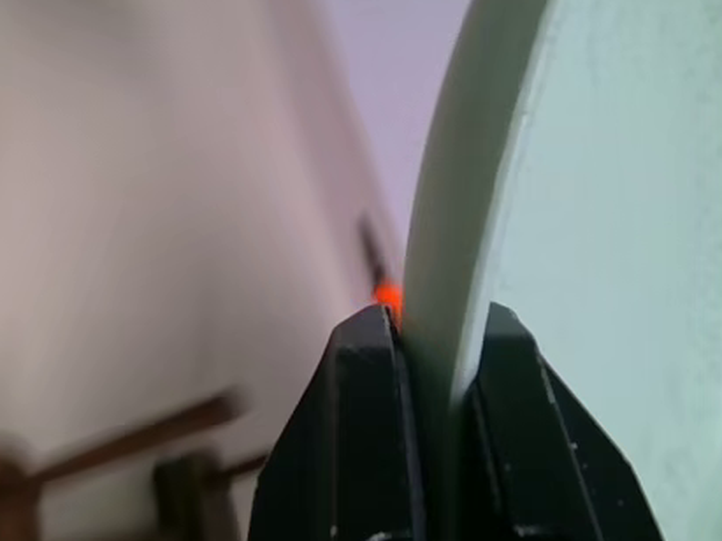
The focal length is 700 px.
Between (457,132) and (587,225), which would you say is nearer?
(457,132)

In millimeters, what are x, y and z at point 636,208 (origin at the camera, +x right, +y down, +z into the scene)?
(61, -14, 156)

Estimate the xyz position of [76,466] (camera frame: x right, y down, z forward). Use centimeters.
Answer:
(-7.5, 5.2, 17.9)

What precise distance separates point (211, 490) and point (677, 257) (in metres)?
0.176

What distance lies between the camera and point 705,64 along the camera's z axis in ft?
0.562

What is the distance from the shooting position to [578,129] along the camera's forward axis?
0.131 meters

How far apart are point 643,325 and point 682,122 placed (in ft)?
0.164

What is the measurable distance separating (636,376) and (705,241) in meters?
0.051

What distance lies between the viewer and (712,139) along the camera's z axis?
18.3 centimetres

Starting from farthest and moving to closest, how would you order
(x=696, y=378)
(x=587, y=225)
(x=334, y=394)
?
1. (x=696, y=378)
2. (x=587, y=225)
3. (x=334, y=394)

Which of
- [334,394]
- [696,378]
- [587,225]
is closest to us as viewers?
[334,394]

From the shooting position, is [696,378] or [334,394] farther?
[696,378]

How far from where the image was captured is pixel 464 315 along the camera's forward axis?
0.233 feet

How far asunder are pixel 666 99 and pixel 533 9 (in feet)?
0.338

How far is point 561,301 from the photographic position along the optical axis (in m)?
0.133

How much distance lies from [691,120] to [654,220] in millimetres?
28

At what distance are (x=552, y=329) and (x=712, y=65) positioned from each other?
0.298 ft

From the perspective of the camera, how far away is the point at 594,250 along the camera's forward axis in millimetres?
142

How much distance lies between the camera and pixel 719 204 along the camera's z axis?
0.640ft

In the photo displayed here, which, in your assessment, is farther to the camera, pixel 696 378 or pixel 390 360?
pixel 696 378

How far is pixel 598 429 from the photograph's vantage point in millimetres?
69

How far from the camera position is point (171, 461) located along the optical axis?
259 mm

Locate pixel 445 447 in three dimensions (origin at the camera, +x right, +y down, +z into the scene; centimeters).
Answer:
(0.9, 1.8, 7.1)
